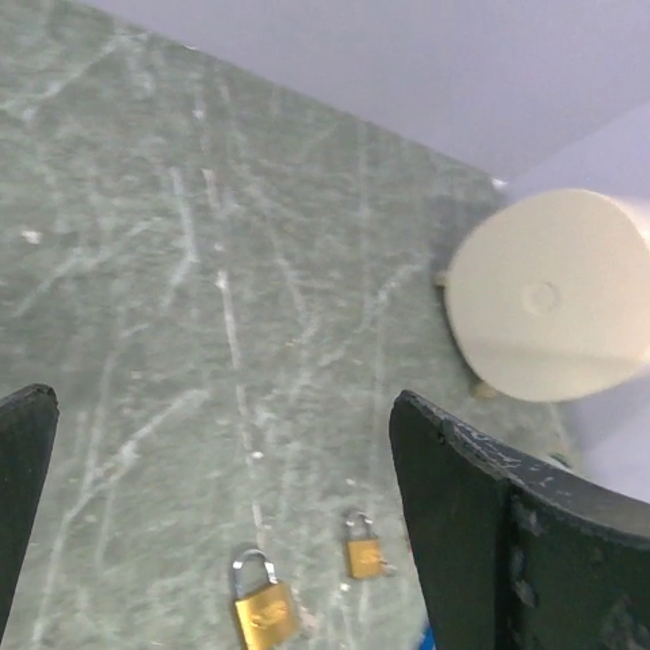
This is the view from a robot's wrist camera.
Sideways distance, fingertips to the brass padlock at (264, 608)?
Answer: Right: 2.1 cm.
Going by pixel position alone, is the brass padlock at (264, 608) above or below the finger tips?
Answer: Below.
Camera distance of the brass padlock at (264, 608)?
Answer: ~44.8 cm.
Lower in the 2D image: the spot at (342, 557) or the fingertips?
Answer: The spot at (342, 557).
